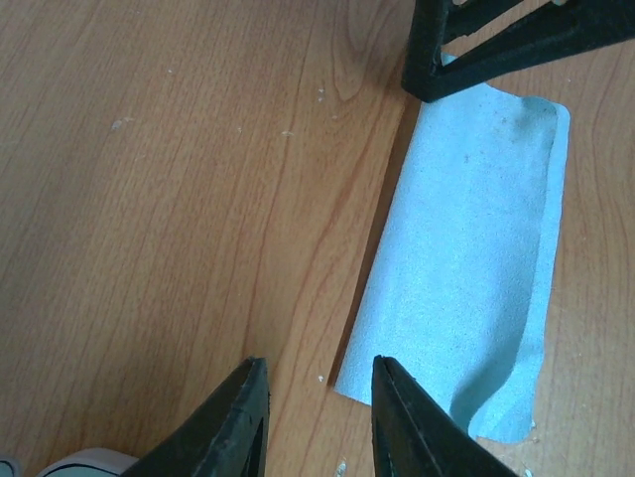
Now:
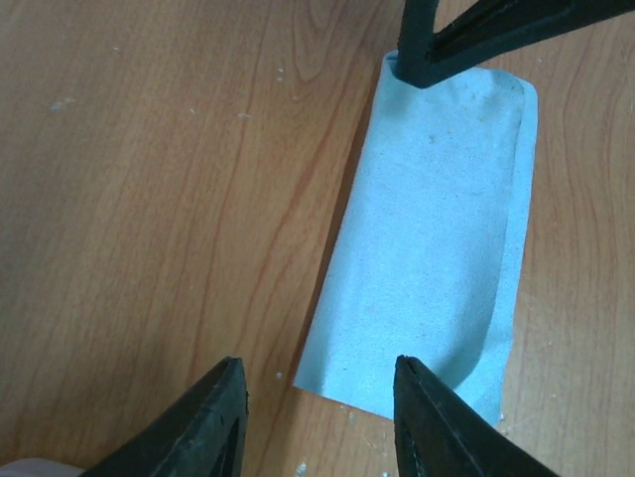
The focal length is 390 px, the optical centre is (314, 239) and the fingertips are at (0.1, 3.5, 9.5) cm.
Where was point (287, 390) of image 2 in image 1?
[328, 394]
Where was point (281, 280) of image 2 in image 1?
[322, 289]
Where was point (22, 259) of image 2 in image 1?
[86, 266]
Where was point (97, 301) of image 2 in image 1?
[153, 305]
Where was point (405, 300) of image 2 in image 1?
[440, 313]
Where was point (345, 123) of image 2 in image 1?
[382, 141]
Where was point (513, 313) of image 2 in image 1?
[544, 326]
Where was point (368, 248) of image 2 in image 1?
[406, 263]
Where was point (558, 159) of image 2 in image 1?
[587, 176]
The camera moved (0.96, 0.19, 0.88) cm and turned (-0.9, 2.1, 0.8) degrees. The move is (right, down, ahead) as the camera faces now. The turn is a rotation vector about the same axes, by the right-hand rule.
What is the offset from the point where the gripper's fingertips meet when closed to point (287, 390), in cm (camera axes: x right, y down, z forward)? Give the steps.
Match in image 1: (328, 394)
Lens distortion: small
Without the rotation = (328, 394) rotated by (0.9, -2.1, -0.8) degrees = (316, 387)
Disparity in x = 316 - 287 = 29 px
Pixels from centre = 316 - 314 = 2 px
Depth = (focal length * move right - pixels from centre * move ahead) / disparity = (390 * 0.96 - 2 * 0.88) / 29 = (374.4 - 1.76) / 29 = 372.64 / 29 = 12.8 cm
Right of the camera = (x - centre x) * depth / focal length = (287 - 314) * 12.8 / 390 = -0.9 cm
Down from the camera = (y - centre y) * depth / focal length = (390 - 239) * 12.8 / 390 = 5.0 cm
From the fingertips = (right, down, depth) - fingertips = (-0.9, 5.0, 12.8) - (0.1, 3.5, 9.5) = (-1.0, 1.5, 3.3) cm
Would the fingertips close on that exact spot? no
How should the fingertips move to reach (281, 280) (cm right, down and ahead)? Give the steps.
Match in image 1: (322, 289)
Lens distortion: small
Without the rotation = (322, 289) rotated by (0.9, -2.1, -0.8) degrees = (308, 283)
Disparity in x = 308 - 281 = 27 px
Pixels from centre = 308 - 314 = -6 px
Depth = (focal length * move right - pixels from centre * move ahead) / disparity = (390 * 0.96 - (-6) * 0.88) / 27 = (374.4 - (-5.28)) / 27 = 379.68 / 27 = 14.1 cm
Right of the camera = (x - centre x) * depth / focal length = (281 - 314) * 14.1 / 390 = -1.2 cm
Down from the camera = (y - centre y) * depth / focal length = (280 - 239) * 14.1 / 390 = 1.5 cm
From the fingertips = (right, down, depth) - fingertips = (-1.2, 1.5, 14.1) - (0.1, 3.5, 9.5) = (-1.3, -2.0, 4.6) cm
Would the fingertips close on that exact spot? no
